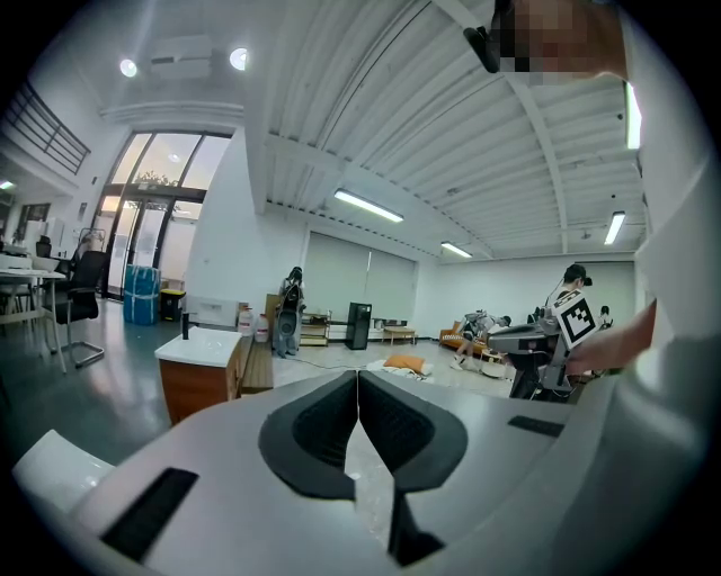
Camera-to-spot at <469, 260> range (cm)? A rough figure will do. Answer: 468 cm
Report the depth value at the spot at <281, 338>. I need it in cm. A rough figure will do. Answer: 266 cm
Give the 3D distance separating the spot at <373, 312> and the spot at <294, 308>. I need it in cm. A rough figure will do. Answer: 248 cm
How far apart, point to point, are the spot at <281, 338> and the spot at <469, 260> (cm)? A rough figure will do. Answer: 546 cm
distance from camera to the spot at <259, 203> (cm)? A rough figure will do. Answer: 275 cm
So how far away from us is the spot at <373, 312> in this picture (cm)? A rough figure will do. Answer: 467 cm
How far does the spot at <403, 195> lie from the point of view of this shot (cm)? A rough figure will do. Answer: 235 cm
